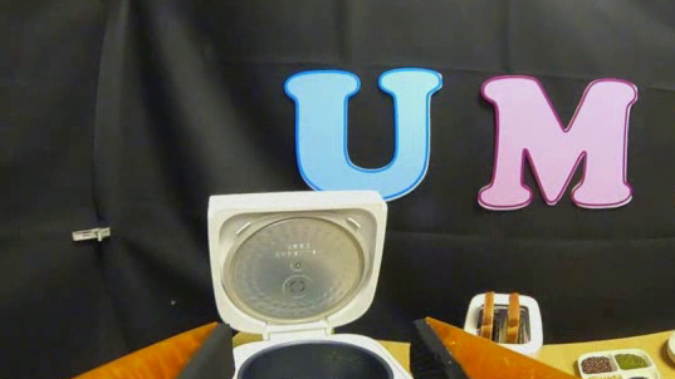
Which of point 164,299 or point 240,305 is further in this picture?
point 164,299

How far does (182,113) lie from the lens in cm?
87.6

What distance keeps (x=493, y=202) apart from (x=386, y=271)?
0.911 ft

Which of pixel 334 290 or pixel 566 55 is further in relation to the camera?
pixel 566 55

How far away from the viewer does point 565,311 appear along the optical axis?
2.452 ft

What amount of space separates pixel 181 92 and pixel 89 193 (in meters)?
0.388

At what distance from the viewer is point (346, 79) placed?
80.8 centimetres

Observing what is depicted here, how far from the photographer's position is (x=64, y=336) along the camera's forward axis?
0.787m

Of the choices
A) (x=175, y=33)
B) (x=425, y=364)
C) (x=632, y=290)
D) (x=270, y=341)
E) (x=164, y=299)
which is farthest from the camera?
(x=164, y=299)

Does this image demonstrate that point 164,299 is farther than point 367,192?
Yes

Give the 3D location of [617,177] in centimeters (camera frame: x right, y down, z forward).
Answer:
(58.8, -0.9, 69.8)

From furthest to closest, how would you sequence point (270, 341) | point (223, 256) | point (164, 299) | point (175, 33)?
point (164, 299), point (175, 33), point (270, 341), point (223, 256)

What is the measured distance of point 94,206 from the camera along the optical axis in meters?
0.912

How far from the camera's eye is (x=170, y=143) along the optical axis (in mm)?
905

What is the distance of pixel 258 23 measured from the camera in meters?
0.819

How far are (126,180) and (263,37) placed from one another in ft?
1.762

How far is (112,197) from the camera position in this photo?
922 mm

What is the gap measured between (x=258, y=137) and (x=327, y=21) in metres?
0.327

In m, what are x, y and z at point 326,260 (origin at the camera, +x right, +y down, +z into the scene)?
(-0.015, 0.115, 0.562)

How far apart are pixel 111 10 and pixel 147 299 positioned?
2.972 ft

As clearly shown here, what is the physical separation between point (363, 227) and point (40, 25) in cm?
87.6

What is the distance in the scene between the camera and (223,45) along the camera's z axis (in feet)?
2.761

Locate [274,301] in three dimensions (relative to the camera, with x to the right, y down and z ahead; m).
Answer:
(-0.091, 0.192, 0.573)
